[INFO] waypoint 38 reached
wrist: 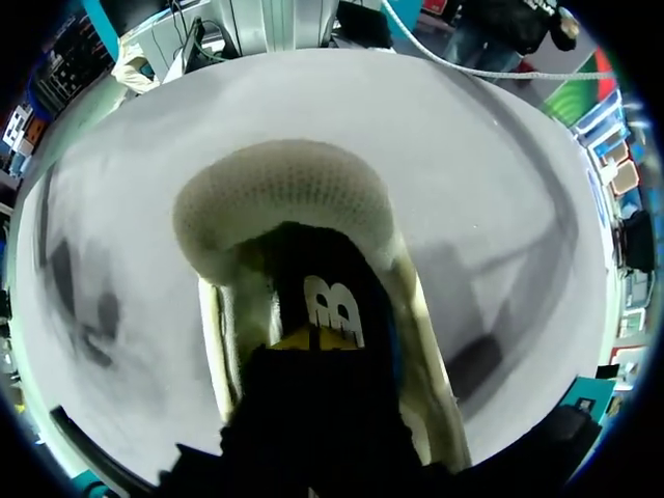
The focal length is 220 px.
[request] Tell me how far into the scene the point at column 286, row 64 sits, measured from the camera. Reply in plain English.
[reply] Its depth is about 7.2 in.
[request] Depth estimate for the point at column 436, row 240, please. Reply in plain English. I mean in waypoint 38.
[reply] Depth: 6.2 in.
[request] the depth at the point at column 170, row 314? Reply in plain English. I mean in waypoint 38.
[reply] I'd estimate 5.1 in.
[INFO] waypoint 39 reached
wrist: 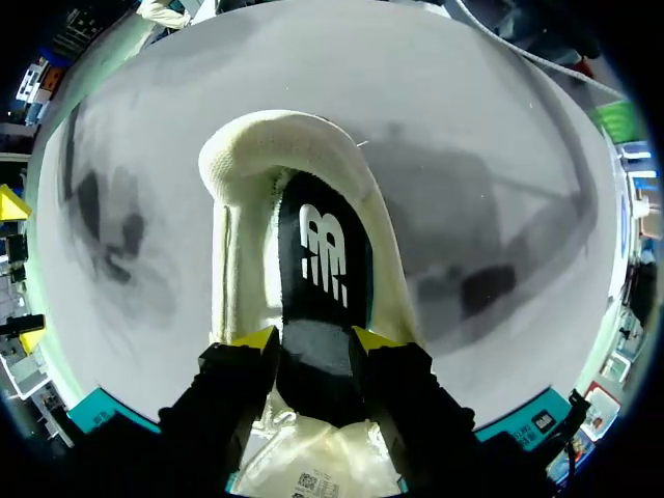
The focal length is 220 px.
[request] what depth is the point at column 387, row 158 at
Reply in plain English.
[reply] I'd say 6.2 in.
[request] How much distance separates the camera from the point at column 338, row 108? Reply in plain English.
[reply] Somewhere near 6.0 in.
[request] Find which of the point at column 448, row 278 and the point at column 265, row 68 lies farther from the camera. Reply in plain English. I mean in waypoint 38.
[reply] I'd go with the point at column 265, row 68.
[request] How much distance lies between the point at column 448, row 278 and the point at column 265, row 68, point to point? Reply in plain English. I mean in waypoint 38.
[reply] About 11.0 in.
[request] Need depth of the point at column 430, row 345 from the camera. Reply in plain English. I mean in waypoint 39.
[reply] Around 7.0 in.
